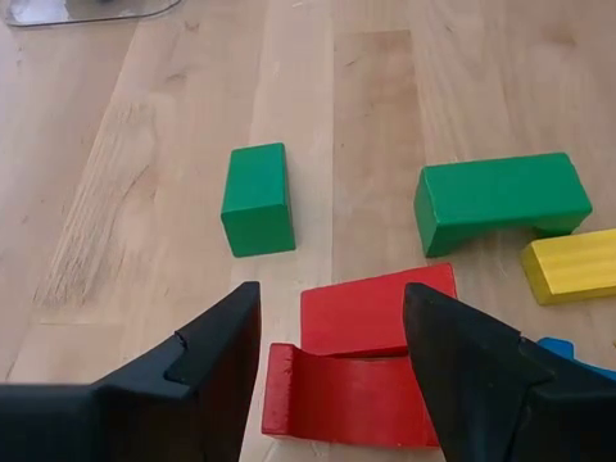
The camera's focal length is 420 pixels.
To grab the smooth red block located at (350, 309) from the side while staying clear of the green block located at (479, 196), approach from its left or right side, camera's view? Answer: left
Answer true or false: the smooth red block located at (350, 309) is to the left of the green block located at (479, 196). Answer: true
